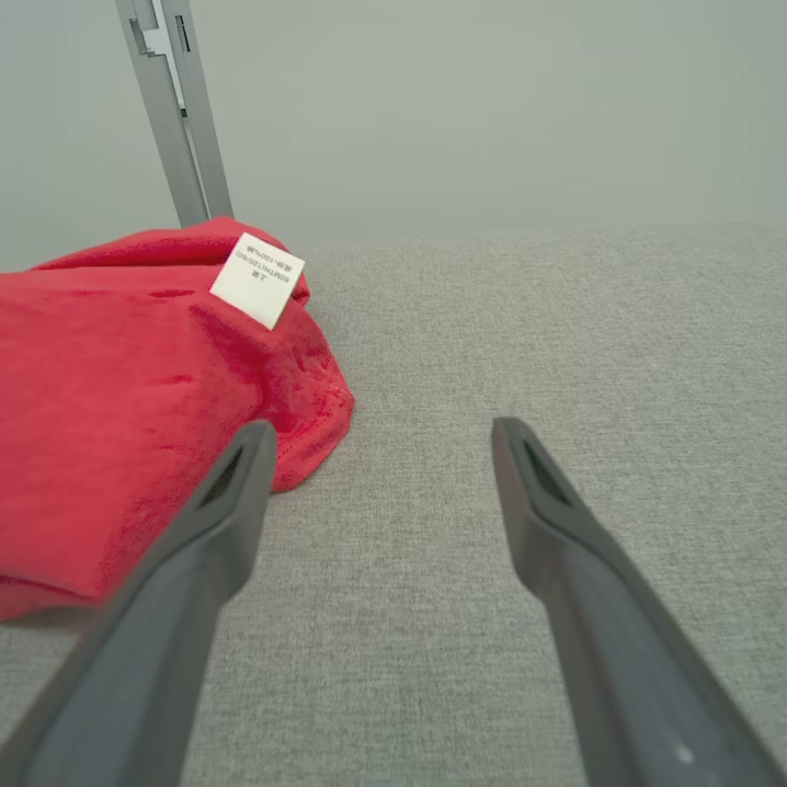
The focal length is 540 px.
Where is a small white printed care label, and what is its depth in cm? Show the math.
Location: (253, 286)
Opposite edges: (225, 261), (289, 296)
Apparent size = √((289 − 225)² + (296 − 261)²) = 73 px
Physical size ≈ 2.7 cm
Distance from the camera = focal length × physical size / apparent size = 540 × 2.7 / 73 = 20.0 cm
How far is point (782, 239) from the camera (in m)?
0.378
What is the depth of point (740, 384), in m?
0.240
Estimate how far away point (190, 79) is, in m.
0.620
